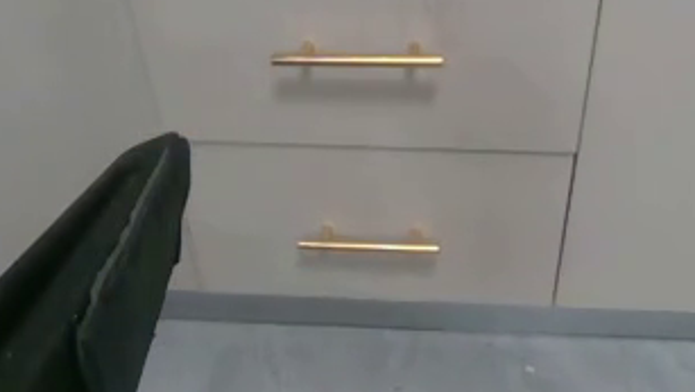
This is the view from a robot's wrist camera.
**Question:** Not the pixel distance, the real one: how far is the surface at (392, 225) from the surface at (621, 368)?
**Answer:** Approx. 323 millimeters.

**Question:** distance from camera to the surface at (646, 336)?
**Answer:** Approx. 882 millimeters.

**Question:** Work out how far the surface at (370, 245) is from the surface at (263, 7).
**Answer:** Approx. 296 millimeters.

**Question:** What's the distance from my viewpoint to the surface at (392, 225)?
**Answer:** Approx. 821 millimeters.

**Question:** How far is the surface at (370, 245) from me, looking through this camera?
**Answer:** Approx. 828 millimeters.

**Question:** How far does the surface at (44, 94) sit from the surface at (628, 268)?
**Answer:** Approx. 656 millimeters.

